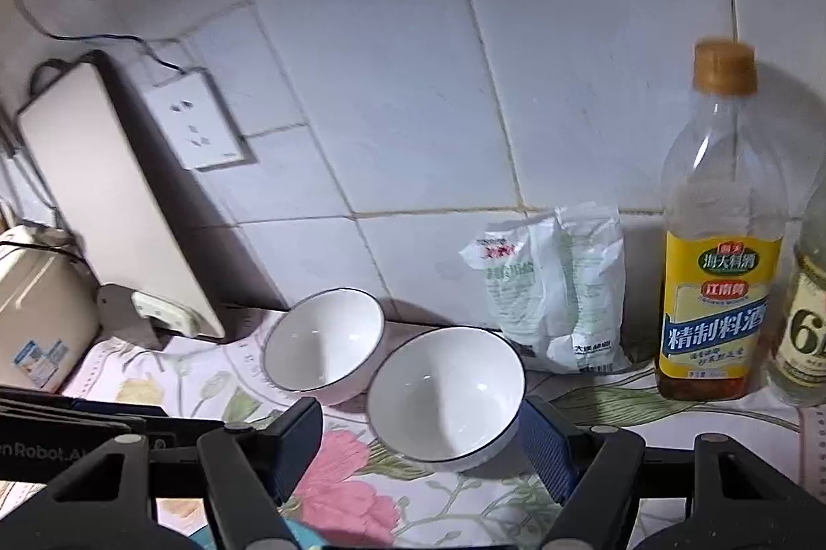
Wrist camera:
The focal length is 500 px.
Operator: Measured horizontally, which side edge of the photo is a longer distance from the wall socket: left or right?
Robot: right
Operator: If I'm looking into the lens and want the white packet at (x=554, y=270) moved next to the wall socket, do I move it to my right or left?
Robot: right
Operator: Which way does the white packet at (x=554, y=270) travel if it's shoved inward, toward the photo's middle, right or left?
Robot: left
